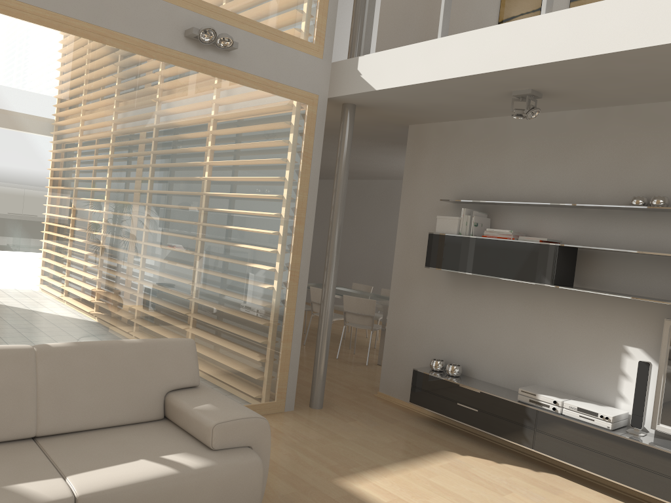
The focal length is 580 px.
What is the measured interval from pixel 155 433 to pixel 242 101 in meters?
2.52

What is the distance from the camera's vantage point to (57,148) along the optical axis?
3.59 meters

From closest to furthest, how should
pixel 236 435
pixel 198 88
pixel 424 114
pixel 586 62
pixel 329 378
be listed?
pixel 236 435, pixel 586 62, pixel 198 88, pixel 424 114, pixel 329 378

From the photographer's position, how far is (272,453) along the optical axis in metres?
4.02

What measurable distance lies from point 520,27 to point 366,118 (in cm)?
219

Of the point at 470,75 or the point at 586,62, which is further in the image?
the point at 470,75

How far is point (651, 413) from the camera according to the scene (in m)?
3.91

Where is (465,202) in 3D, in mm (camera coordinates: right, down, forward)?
(1111, -422, 4962)

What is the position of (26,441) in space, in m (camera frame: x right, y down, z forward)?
(-1.46, 0.90, 2.74)

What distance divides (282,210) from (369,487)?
7.29ft

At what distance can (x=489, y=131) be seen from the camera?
16.4ft

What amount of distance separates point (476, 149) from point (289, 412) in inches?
110

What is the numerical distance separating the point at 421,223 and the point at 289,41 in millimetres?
2038

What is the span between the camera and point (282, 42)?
4.59m

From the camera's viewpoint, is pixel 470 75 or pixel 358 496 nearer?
pixel 358 496

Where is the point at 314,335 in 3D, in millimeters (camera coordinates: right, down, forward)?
(-311, 1270, 8762)

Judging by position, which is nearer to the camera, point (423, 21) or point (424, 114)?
point (424, 114)

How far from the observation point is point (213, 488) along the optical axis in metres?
2.71

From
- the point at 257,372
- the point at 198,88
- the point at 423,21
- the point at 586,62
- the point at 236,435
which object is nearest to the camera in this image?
the point at 236,435

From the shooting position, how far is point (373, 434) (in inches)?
183

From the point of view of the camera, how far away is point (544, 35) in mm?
3465

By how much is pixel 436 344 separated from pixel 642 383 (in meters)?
1.83

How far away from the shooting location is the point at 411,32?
577 cm
